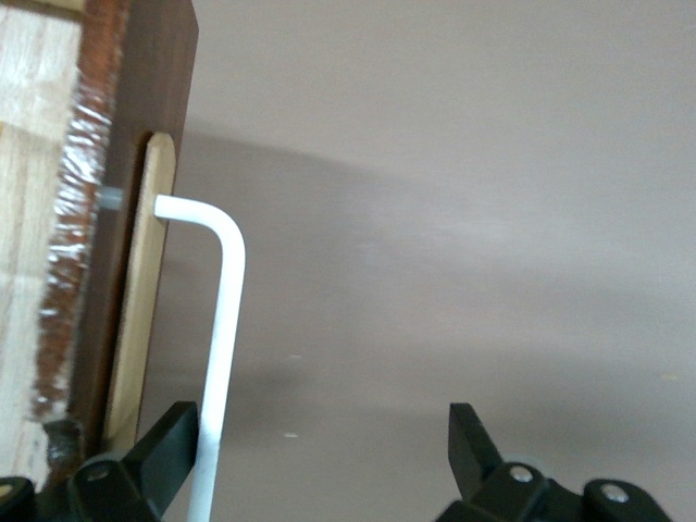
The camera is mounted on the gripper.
Judging by eye, the spot at pixel <263, 340> is 12 inches from the camera.
From the viewpoint, the spot at pixel <411, 282> is farther than the spot at pixel <28, 87> by approximately 6 inches.
Between the handle at <223, 327> and the spot at pixel <592, 120>, the greater distance from the camera belongs to the spot at pixel <592, 120>.
The camera depth at the spot at pixel <608, 375> is 13 inches.
Looking through the camera, the spot at pixel <29, 489> is about 4 inches away.
In this image, the depth of the spot at pixel <60, 334> is roughly 4 inches.
